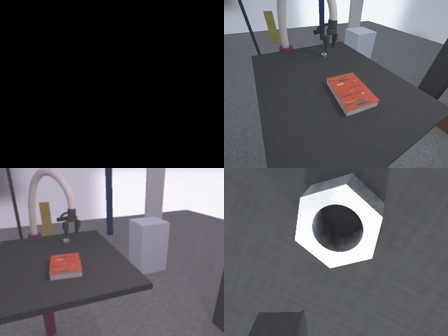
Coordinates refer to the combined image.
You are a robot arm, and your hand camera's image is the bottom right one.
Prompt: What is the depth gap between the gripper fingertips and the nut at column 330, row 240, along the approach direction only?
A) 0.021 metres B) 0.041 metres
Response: B) 0.041 metres

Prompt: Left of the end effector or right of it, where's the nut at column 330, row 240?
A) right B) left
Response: B) left

